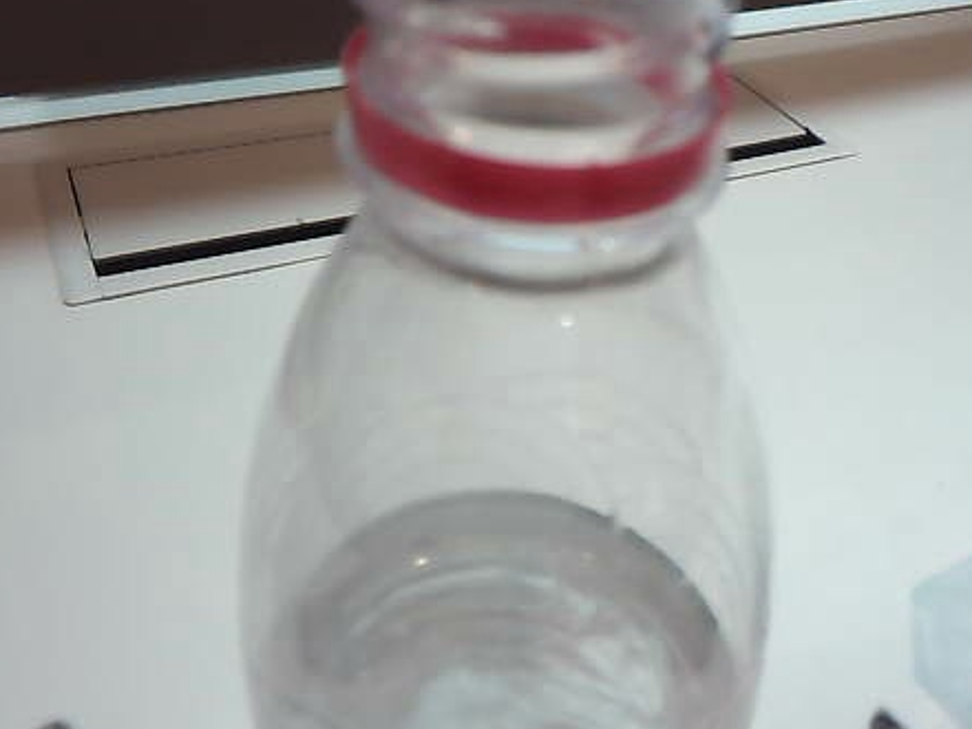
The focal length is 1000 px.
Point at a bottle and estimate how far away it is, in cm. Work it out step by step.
Position in the image: (509, 445)
Edges: (279, 377), (734, 377)
Span in the image = 734 - 279 = 455 px
Physical span: about 17.3 cm
Distance from the camera = focal length * physical span / span in the image = 1000 * 17.3 / 455 = 38.0 cm
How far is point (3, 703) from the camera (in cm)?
26.2
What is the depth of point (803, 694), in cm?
28.4
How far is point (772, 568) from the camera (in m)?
0.319
